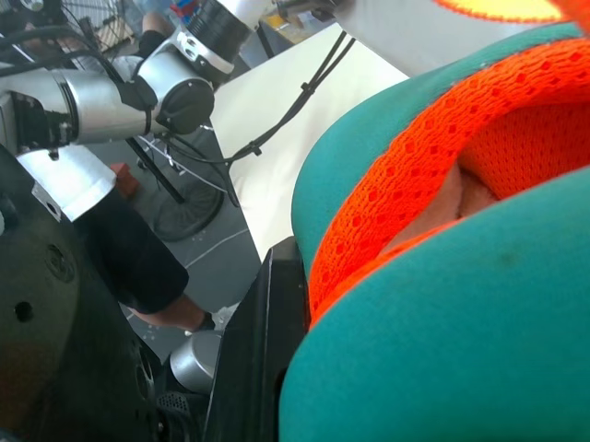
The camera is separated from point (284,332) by 6.3 cm.
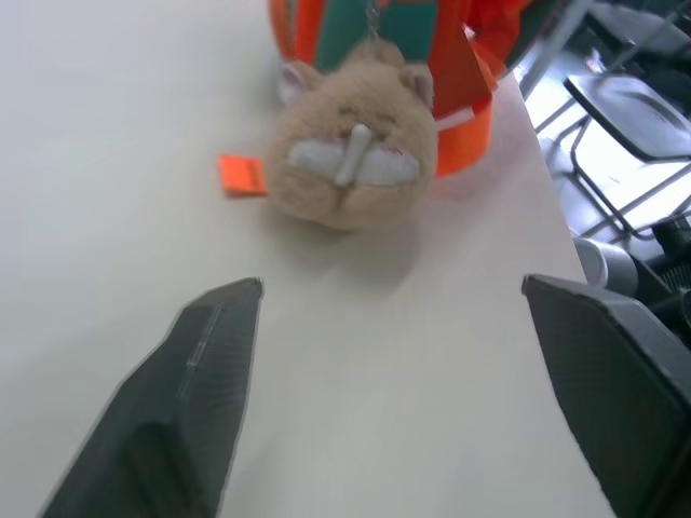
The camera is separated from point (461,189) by 25.8 cm.
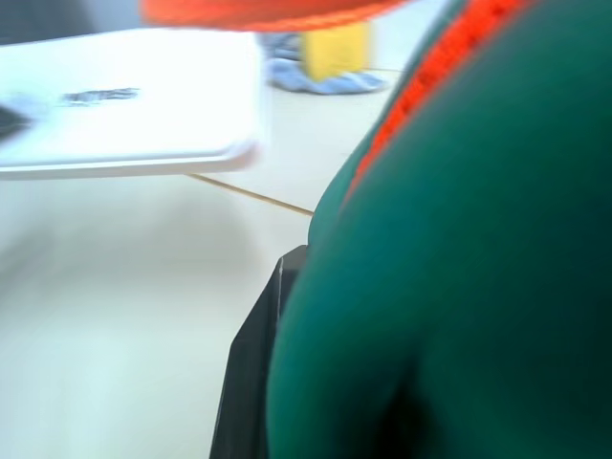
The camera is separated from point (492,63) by 5.1 cm.
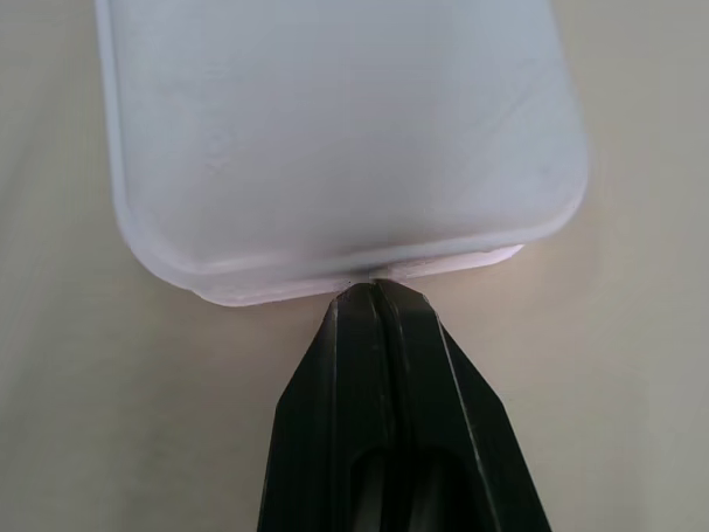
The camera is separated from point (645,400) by 10.2 cm.
